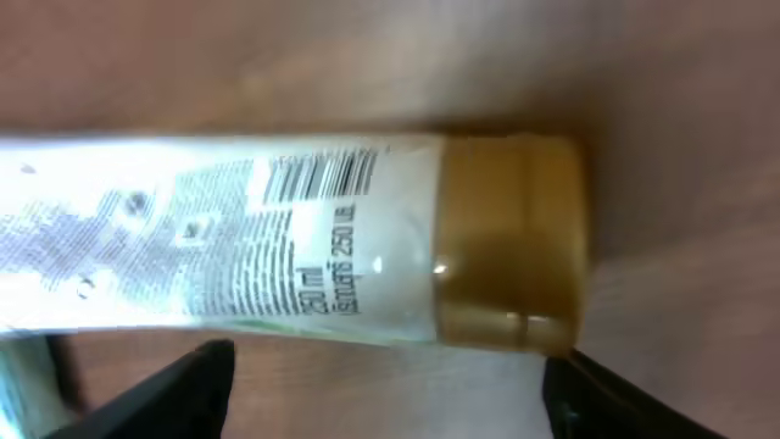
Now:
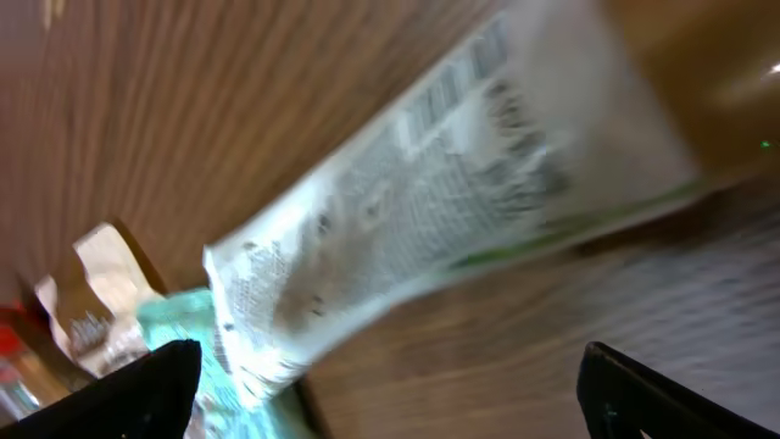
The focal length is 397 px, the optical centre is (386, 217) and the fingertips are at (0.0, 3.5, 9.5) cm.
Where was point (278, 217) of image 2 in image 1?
[84, 155]
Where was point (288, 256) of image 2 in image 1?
[75, 209]
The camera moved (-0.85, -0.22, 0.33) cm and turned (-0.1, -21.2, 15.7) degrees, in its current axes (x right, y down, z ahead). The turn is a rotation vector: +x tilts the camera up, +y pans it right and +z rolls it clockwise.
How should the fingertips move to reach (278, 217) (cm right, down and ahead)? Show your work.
In image 1: (84, 155)
Lens distortion: too large to triangulate
Depth by eye ≈ 14.2 cm
Right of the camera = (x − centre x) × depth / focal length = (278 − 386) × 14.2 / 397 = -3.9 cm
Down from the camera = (y − centre y) × depth / focal length = (217 − 217) × 14.2 / 397 = 0.0 cm
Offset = (right, down, depth) − fingertips = (-3.9, 0.0, 14.2) − (0.0, 3.5, 9.5) = (-3.9, -3.5, 4.7) cm
Between the fingers? no
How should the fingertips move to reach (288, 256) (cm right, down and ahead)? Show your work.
In image 1: (75, 209)
Lens distortion: small, but the parallax is too slight for a reliable depth
Depth by eye ≈ 13.9 cm
Right of the camera = (x − centre x) × depth / focal length = (288 − 386) × 13.9 / 397 = -3.4 cm
Down from the camera = (y − centre y) × depth / focal length = (256 − 217) × 13.9 / 397 = 1.4 cm
Offset = (right, down, depth) − fingertips = (-3.4, 1.4, 13.9) − (0.0, 3.5, 9.5) = (-3.4, -2.1, 4.4) cm
Between the fingers? no
